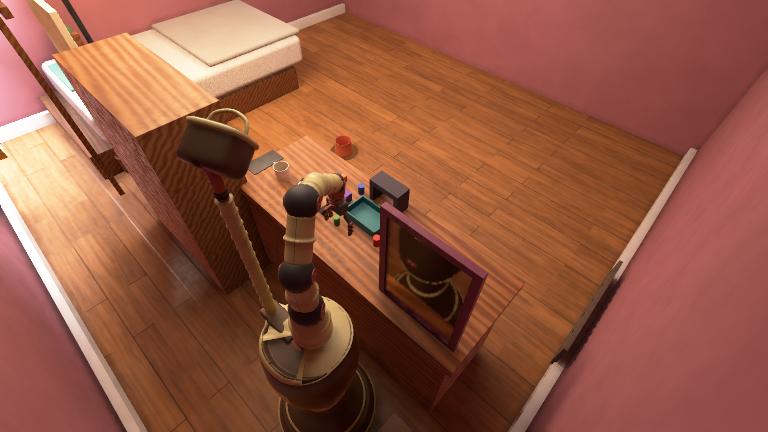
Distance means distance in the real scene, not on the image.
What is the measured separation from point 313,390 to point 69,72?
2.057 m

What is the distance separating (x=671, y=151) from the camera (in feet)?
12.667

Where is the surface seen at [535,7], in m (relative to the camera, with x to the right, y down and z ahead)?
(1.606, -2.210, 4.022)

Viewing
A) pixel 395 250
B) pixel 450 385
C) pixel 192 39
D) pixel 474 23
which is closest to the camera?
pixel 395 250

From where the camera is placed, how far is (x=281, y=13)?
17.263ft

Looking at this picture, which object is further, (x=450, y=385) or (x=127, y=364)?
(x=127, y=364)

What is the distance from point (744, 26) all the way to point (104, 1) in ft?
18.854

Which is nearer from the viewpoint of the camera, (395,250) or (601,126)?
(395,250)

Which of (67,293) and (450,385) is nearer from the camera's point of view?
(450,385)

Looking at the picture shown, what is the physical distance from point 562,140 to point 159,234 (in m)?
3.874

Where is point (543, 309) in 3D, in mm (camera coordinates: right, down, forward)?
(1122, 658, 2670)

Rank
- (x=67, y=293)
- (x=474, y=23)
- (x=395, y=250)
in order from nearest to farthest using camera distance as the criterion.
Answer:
(x=395, y=250) → (x=67, y=293) → (x=474, y=23)

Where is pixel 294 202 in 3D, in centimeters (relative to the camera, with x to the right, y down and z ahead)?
(-25.6, -3.9, 108.5)

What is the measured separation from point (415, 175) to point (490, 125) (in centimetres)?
117.3

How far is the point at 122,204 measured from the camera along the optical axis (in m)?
3.234

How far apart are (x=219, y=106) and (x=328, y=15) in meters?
4.643

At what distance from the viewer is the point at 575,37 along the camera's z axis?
3.914 m

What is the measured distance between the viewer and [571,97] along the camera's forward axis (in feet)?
14.037

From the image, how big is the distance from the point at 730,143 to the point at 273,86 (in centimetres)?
395.1

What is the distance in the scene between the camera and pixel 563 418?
151.1cm

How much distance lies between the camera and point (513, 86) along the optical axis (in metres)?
4.625

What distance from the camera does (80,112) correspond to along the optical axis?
336.5 centimetres

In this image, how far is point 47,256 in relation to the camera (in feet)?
9.428
